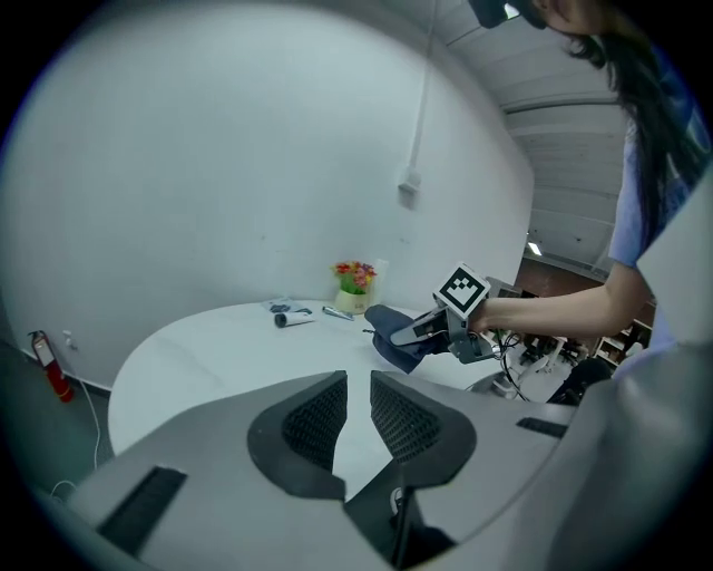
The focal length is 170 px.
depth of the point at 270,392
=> around 2.8 inches
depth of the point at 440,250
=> around 34.3 inches
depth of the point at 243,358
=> around 11.7 inches
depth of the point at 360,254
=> around 27.0 inches
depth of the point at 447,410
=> around 2.3 inches
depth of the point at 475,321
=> around 9.7 inches
